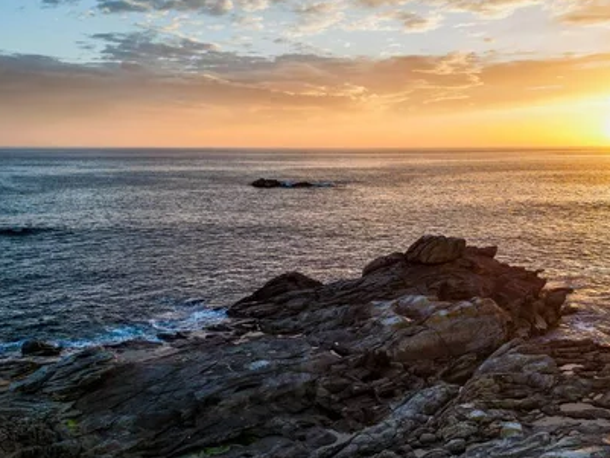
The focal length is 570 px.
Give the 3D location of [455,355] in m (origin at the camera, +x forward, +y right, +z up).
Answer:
(33.18, 9.11, -7.65)

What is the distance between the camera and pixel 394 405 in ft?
92.1

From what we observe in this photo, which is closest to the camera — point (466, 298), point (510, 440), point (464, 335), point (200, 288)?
point (510, 440)

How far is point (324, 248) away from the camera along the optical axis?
74.1 metres

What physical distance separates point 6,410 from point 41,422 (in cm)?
264

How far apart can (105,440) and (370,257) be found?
4474 cm

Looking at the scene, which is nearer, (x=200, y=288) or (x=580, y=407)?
(x=580, y=407)

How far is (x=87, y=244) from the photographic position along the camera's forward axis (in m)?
78.5

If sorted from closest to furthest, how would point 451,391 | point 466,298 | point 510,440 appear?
point 510,440, point 451,391, point 466,298

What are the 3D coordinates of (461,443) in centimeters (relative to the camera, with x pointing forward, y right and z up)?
(2121, 612, -839)

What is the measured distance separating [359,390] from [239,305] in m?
20.4

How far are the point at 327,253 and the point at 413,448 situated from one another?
4949 cm

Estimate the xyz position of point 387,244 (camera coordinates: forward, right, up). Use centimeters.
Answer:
(7606, 1119, -213)

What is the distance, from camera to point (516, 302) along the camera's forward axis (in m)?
41.2

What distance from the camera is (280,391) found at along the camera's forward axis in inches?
1138

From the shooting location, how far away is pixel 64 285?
5714 cm

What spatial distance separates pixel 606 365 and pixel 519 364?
462 centimetres

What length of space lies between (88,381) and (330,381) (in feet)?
44.2

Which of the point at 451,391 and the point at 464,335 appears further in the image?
the point at 464,335

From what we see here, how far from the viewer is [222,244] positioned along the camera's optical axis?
259 ft

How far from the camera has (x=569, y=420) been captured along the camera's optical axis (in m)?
22.1

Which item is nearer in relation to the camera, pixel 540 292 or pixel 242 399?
pixel 242 399

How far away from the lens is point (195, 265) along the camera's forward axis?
65375 millimetres
